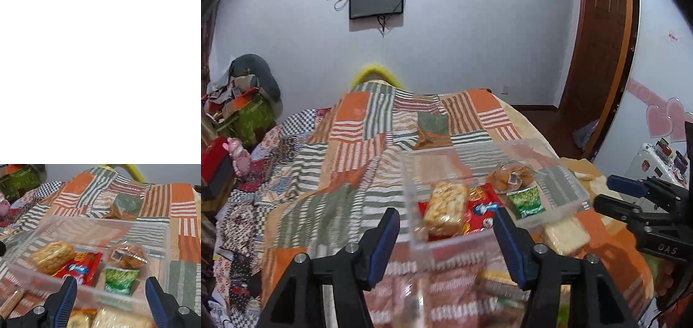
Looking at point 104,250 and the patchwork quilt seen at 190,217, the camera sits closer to point 104,250.
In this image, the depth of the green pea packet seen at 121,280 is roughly 24.0 cm.
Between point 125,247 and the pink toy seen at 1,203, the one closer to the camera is point 125,247.
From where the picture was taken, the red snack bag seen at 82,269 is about 25.8 cm away.
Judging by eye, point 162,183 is 143.1 cm from the camera.
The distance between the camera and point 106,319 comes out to 18.7 cm.
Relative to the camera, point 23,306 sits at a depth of 25.1 cm.
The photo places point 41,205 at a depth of 70.0 cm.
